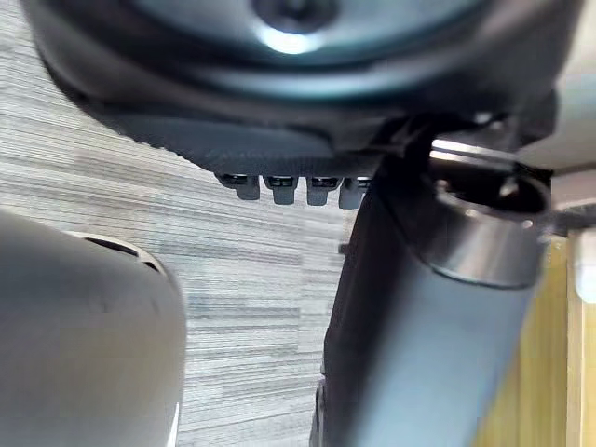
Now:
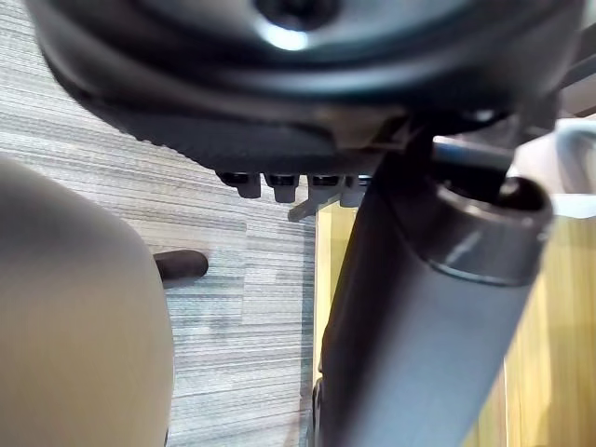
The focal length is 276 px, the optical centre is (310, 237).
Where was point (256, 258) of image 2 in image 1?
[309, 290]
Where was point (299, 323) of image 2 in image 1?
hidden
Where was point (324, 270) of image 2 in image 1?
hidden
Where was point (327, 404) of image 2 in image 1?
on the gripper
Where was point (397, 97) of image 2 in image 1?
on the gripper
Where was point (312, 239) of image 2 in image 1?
hidden
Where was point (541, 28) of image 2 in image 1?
on the gripper
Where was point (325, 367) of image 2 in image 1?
on the gripper
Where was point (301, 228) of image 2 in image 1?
hidden
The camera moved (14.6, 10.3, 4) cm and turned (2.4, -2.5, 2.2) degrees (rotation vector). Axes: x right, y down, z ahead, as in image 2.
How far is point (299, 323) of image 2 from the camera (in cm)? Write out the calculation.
Match in image 1: hidden, so can't triangulate
Estimated depth ~ 60.9 cm
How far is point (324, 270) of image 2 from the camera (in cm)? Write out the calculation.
Match in image 1: hidden, so can't triangulate
Estimated depth ~ 53.7 cm
